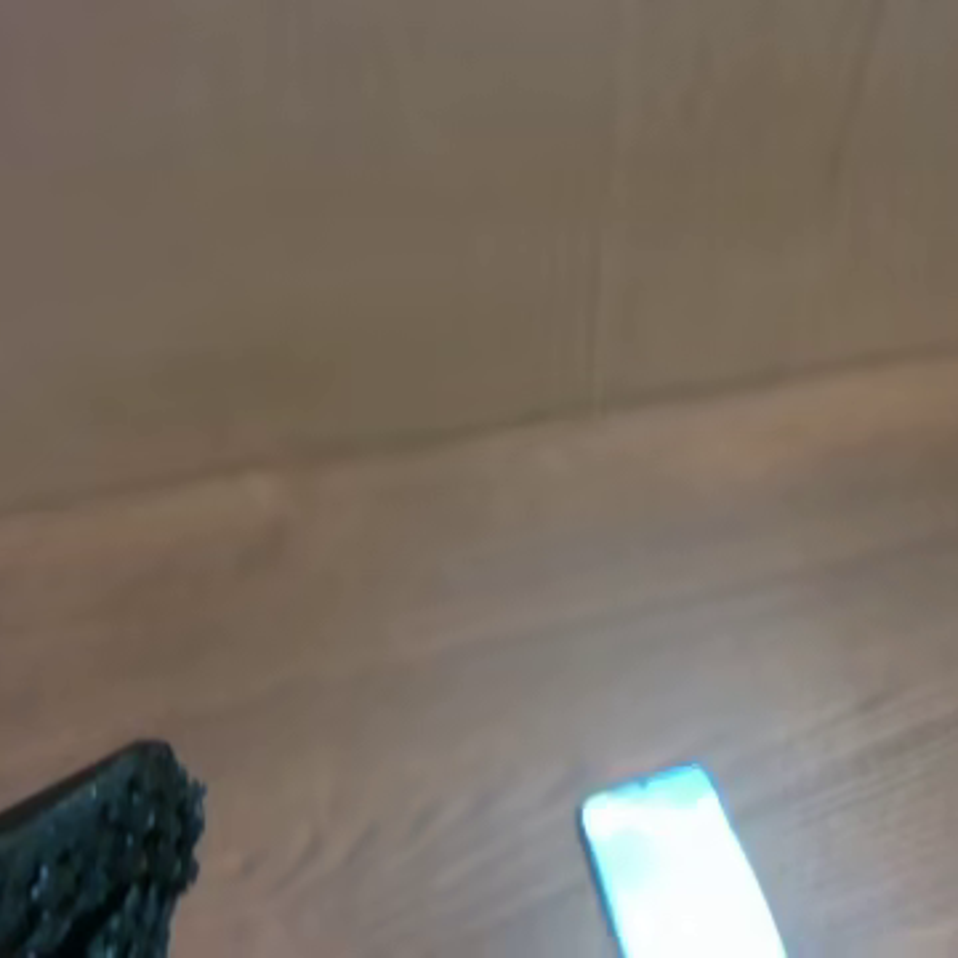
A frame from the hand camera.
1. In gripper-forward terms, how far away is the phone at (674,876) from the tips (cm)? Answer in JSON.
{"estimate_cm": 23.8}
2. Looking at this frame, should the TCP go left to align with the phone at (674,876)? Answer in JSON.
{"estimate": false}
